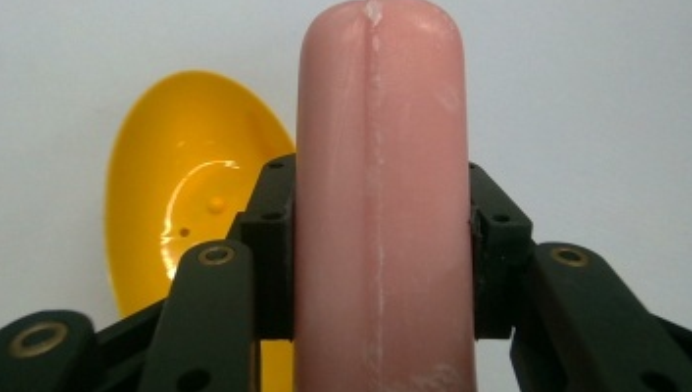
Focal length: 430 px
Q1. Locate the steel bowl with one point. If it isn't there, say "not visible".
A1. not visible

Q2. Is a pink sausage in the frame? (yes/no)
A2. yes

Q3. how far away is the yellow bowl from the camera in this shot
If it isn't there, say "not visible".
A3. 175 mm

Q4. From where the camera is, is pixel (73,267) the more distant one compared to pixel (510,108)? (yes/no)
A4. no

